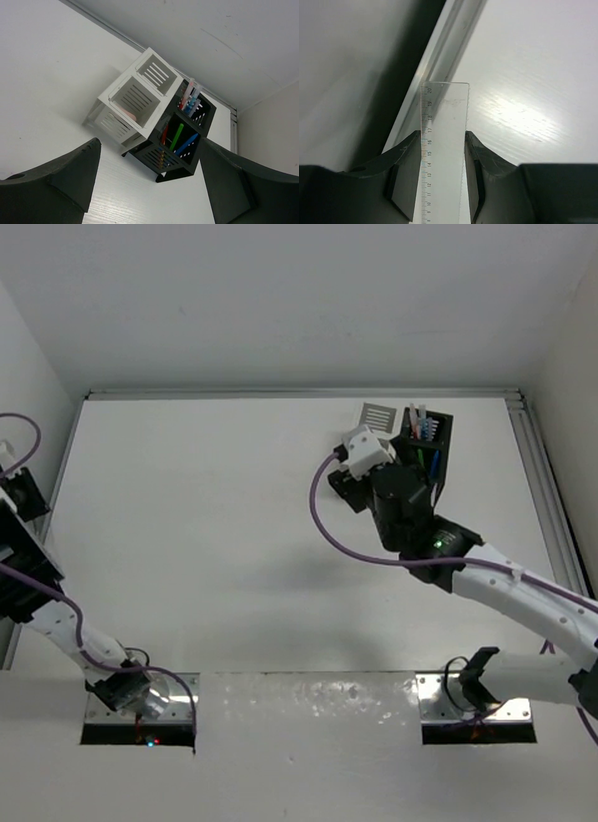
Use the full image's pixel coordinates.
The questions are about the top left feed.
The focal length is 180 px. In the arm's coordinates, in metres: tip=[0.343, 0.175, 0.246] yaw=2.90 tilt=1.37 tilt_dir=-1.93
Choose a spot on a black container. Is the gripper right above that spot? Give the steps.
Black container: at (184, 135)
Going straight down, the gripper lands at: (84, 182)
Offset right in the image ≈ 0.178 m
Offset up in the image ≈ 0.097 m
Image right, in the arm's axes = (cos(yaw), sin(yaw)) = (cos(2.90), sin(2.90)) = (-0.971, 0.239)
Image up, in the arm's axes = (-sin(yaw), cos(yaw)) = (-0.239, -0.971)
Move = offset right × image right + offset up × image up = 0.178 × (-0.971, 0.239) + 0.097 × (-0.239, -0.971) = (-0.196, -0.052) m
New position = tip + move = (0.343, 0.175) + (-0.196, -0.052) = (0.147, 0.123) m
Length of the move = √((-0.196)² + (-0.052)²) = 0.203 m
Lined up (within 0.02 m)? 0.203 ≥ 0.02, so no
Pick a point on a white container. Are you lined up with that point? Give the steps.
White container: at (136, 100)
Going straight down, the gripper lands at: (84, 182)
Offset right in the image ≈ 0.065 m
Offset up in the image ≈ 0.161 m
Image right, in the arm's axes = (cos(yaw), sin(yaw)) = (cos(2.90), sin(2.90)) = (-0.971, 0.239)
Image up, in the arm's axes = (-sin(yaw), cos(yaw)) = (-0.239, -0.971)
Move = offset right × image right + offset up × image up = 0.065 × (-0.971, 0.239) + 0.161 × (-0.239, -0.971) = (-0.102, -0.141) m
New position = tip + move = (0.343, 0.175) + (-0.102, -0.141) = (0.241, 0.034) m
Length of the move = √((-0.102)² + (-0.141)²) = 0.174 m
Lined up (within 0.02 m)? 0.174 ≥ 0.02, so no
